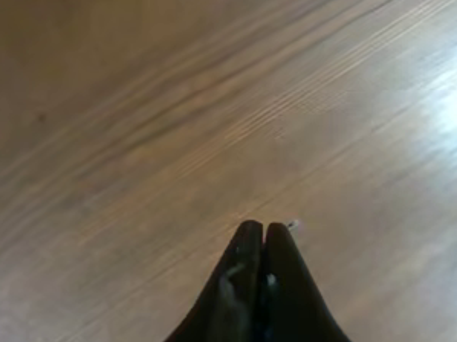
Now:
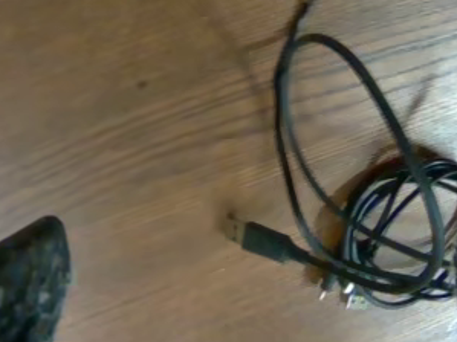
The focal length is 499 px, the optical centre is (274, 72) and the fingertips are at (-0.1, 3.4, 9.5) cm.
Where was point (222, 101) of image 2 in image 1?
[123, 113]
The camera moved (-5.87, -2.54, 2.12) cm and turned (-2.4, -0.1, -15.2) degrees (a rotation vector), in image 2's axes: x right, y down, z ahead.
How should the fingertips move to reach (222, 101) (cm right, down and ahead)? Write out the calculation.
Match in image 1: (123, 113)
Lens distortion: small
With the camera's turn undone = (123, 113) rotated by (2.4, 0.1, 15.2) degrees = (121, 51)
Disparity in x = 121 − 222 = -101 px
Pixels from centre = 121 − 274 = -153 px
Depth = (focal length × move right − pixels from centre × move ahead) / disparity = (499 × (-5.87) − (-153) × 2.12) / (-101) = (-2929.13 − (-324.36)) / (-101) = -2604.77 / (-101) = 25.8 cm
Right of the camera = (x − centre x) × depth / focal length = (222 − 274) × 25.8 / 499 = -2.7 cm
Down from the camera = (y − centre y) × depth / focal length = (101 − 72) × 25.8 / 499 = 1.5 cm
From the fingertips = (right, down, depth) − fingertips = (-2.7, 1.5, 25.8) − (-0.1, 3.4, 9.5) = (-2.6, -1.9, 16.3) cm
Between the fingers? no
